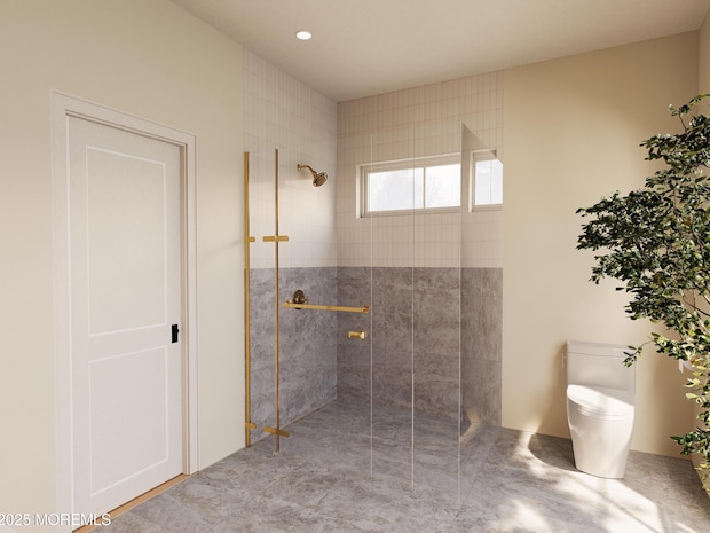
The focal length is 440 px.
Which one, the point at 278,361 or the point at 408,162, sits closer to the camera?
the point at 408,162

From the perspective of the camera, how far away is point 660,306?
4.17 ft

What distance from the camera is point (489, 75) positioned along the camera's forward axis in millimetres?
3427

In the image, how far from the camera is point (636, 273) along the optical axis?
1.29m

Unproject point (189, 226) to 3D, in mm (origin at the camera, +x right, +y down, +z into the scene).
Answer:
(-969, -234, 2591)

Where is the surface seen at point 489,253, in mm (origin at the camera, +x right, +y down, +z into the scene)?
(872, -81, 2889)

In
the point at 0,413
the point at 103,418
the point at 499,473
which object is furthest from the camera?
the point at 499,473

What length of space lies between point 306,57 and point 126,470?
282 centimetres

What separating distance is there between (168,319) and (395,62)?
2.35 meters

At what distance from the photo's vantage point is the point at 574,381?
119 inches

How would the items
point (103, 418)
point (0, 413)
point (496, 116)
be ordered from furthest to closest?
point (496, 116)
point (103, 418)
point (0, 413)

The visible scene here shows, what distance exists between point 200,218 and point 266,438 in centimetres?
158

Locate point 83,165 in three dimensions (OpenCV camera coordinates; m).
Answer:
(-1.28, -0.48, 2.09)

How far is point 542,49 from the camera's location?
10.0 ft

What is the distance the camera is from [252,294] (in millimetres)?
2964

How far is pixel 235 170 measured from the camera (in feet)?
9.52

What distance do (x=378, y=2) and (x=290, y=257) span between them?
1556 mm

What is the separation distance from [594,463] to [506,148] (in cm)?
220

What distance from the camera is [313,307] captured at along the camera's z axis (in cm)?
275

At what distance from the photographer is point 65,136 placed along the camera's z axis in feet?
6.52

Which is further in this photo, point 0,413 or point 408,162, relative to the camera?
point 408,162

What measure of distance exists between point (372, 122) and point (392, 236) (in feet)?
6.38

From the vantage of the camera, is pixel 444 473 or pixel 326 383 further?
pixel 326 383
